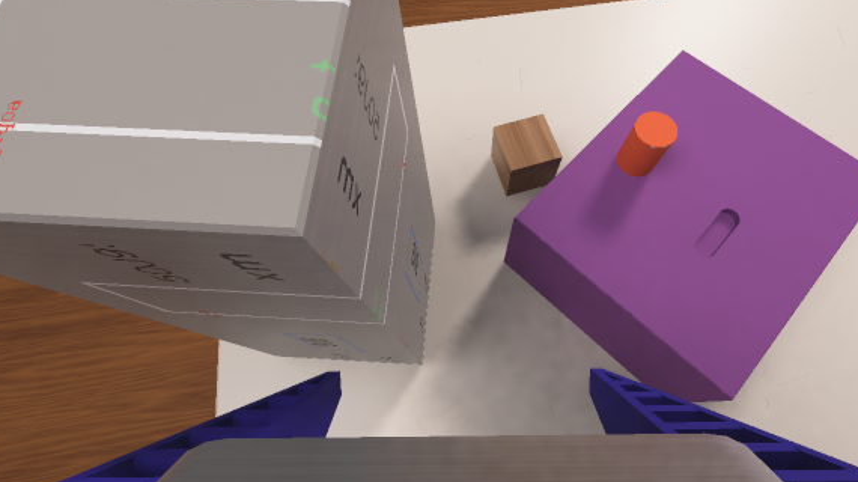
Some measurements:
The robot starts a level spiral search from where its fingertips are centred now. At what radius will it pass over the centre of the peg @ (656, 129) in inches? 4
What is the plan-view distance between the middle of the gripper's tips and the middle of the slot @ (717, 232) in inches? 4
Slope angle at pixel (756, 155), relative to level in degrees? 0
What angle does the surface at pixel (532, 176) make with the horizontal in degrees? 90
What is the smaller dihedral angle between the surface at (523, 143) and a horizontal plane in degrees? 0
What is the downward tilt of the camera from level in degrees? 68
